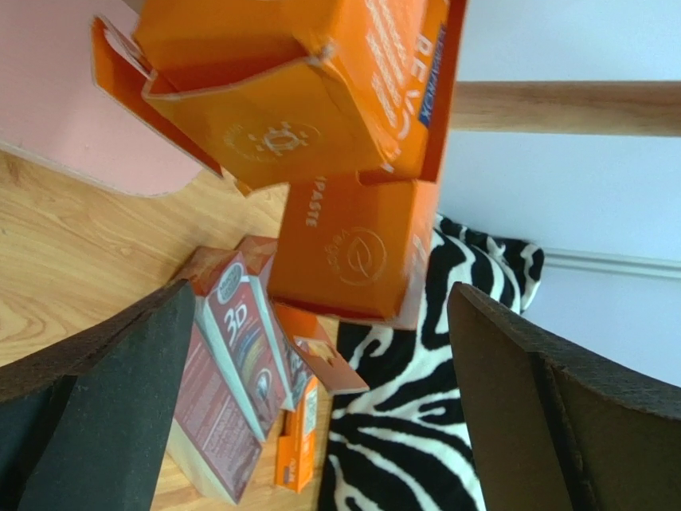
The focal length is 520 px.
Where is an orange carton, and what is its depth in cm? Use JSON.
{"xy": [271, 51], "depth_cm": 7.1}
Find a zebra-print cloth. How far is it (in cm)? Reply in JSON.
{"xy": [398, 465], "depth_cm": 75.2}
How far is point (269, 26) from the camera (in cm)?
6.9
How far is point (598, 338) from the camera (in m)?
0.931
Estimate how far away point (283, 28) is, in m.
0.069
